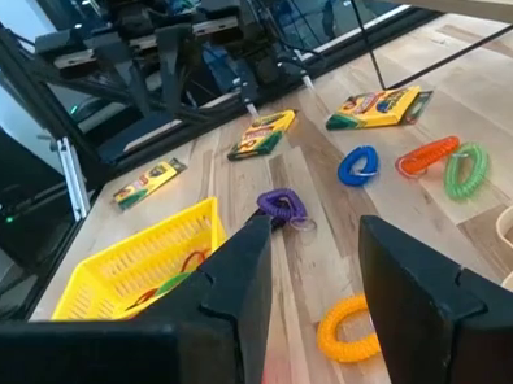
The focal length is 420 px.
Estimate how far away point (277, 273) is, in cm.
35.1
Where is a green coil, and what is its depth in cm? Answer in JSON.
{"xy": [460, 191], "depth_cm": 32.6}
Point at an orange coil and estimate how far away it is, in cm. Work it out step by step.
Position in the image: (431, 152)
Edges: (398, 170), (459, 140)
Size in the image = √((459 − 398)² + (170 − 140)²) = 68 px
Actual size ≈ 5.8 cm
Distance from the camera = focal length × actual size ÷ size in the image = 420 × 5.8 ÷ 68 = 35.8 cm
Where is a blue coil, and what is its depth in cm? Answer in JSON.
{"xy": [353, 178], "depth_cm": 40.6}
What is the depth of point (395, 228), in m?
0.095
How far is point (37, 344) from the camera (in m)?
0.034
